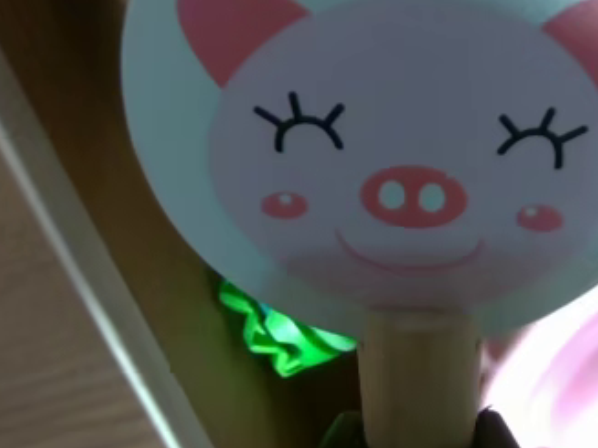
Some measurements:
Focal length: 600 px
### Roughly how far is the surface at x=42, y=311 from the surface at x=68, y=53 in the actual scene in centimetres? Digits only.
12

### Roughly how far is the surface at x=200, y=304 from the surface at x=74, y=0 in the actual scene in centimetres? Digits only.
8

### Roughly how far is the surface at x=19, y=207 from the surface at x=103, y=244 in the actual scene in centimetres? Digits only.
12

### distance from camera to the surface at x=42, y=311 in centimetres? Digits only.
23

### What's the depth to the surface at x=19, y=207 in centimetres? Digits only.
22

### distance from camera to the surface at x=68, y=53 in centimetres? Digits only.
15

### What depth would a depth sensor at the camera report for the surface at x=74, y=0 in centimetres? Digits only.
17

